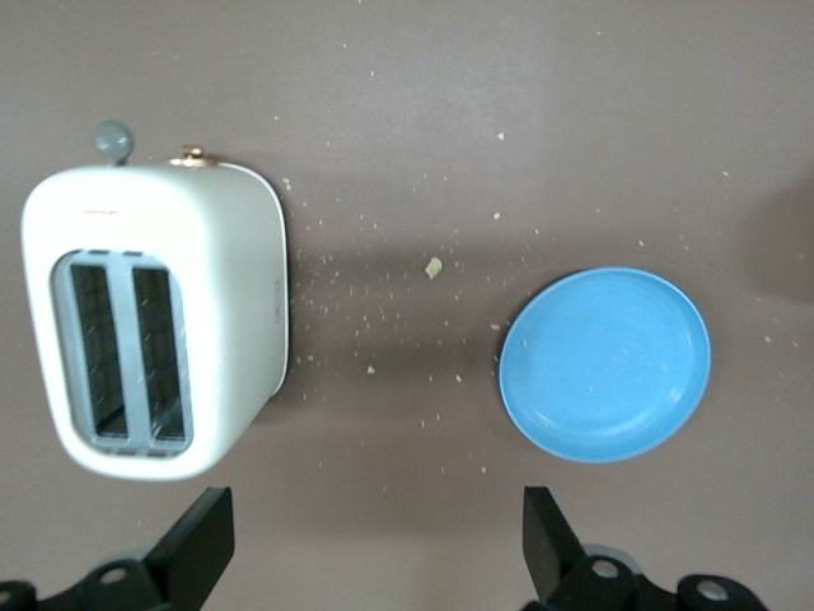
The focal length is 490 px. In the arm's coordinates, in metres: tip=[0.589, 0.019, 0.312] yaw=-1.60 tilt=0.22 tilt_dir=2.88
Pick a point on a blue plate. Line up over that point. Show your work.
Blue plate: at (606, 359)
Where the gripper would land: (417, 275)
Offset right in the image ≈ 0.185 m
Offset up in the image ≈ -0.085 m
Image right, in the arm's axes = (cos(yaw), sin(yaw)) = (cos(-1.60), sin(-1.60)) = (-0.029, -1.000)
Image up, in the arm's axes = (-sin(yaw), cos(yaw)) = (1.000, -0.029)
Move = offset right * image right + offset up * image up = 0.185 * (-0.029, -1.000) + (-0.085) * (1.000, -0.029) = (-0.090, -0.183) m
Goal = tip + move = (0.589, 0.019) + (-0.090, -0.183) = (0.499, -0.164) m
Length of the move = sqrt((-0.090)^2 + (-0.183)^2) = 0.204 m
Lined up before the move (within 0.02 m)? 0.204 >= 0.02, so no
